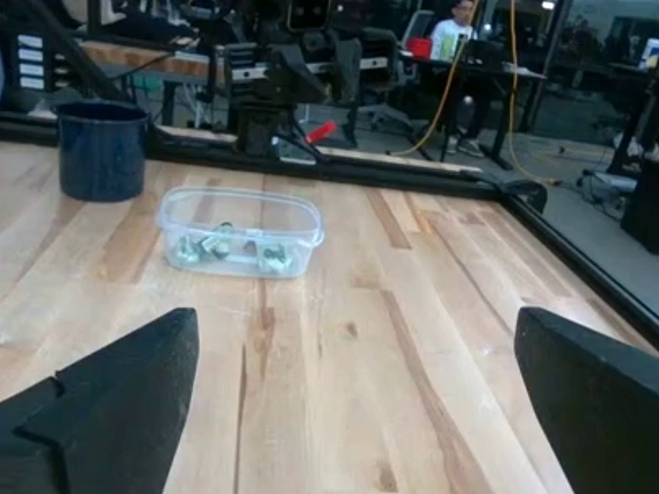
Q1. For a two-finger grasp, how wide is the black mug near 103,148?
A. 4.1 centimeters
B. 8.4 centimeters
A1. B. 8.4 centimeters

